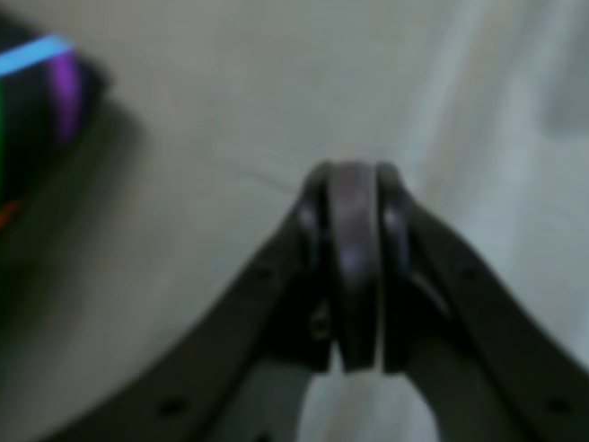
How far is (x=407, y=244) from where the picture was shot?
9.3cm

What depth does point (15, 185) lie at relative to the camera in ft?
0.582

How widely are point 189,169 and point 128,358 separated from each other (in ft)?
0.247

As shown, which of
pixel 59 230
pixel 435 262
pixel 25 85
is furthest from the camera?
pixel 59 230

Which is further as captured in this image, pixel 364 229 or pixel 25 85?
pixel 25 85

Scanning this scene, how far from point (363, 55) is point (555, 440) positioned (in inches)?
7.26

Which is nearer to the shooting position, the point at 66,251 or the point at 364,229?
the point at 364,229

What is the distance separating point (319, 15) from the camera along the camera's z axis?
21.0cm

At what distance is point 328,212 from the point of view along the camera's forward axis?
99mm

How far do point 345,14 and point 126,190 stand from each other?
0.114 meters

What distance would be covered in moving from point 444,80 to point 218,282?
125mm

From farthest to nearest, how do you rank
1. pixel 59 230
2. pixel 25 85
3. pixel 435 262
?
pixel 59 230
pixel 25 85
pixel 435 262

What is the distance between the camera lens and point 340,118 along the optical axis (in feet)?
0.671

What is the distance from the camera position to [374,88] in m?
0.205

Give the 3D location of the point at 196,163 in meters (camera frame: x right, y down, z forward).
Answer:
(-0.038, -0.023, 0.203)

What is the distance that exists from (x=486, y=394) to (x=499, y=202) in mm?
153

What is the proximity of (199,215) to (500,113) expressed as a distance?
0.433 ft

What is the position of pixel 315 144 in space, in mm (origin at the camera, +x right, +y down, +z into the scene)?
(9, -31, 203)

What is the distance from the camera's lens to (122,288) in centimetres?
19.8

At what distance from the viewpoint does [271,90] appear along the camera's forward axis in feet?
0.678

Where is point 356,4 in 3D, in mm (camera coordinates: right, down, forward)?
(27, -91, 210)

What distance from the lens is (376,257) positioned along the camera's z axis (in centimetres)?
9.4

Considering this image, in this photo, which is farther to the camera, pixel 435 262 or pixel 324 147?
pixel 324 147
